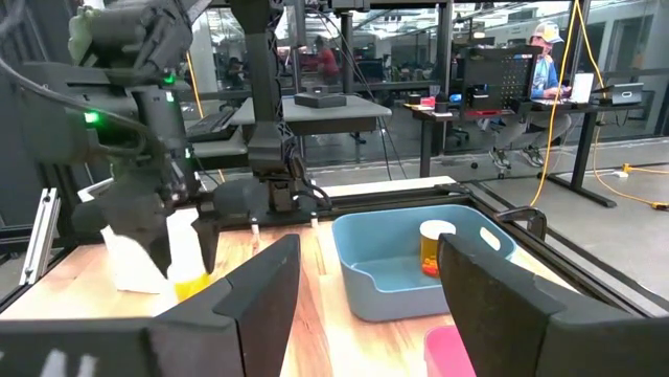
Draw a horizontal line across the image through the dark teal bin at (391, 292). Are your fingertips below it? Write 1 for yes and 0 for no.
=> 0
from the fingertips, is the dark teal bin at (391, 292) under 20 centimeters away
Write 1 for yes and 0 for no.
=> 0
